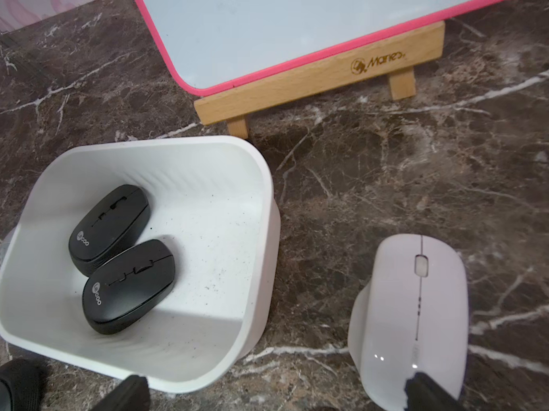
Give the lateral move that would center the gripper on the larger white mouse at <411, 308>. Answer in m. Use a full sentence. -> I need to move sideways to line up with the larger white mouse at <411, 308>, and the move is 0.084m to the right.
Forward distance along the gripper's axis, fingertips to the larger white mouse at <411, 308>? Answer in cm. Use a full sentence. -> For the fingertips to be even with the larger white mouse at <411, 308>, the arm must advance 6.6cm.
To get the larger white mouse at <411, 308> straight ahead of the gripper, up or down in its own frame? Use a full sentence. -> To aim directly at the larger white mouse at <411, 308>, the end effector must shift, in its own frame, down.
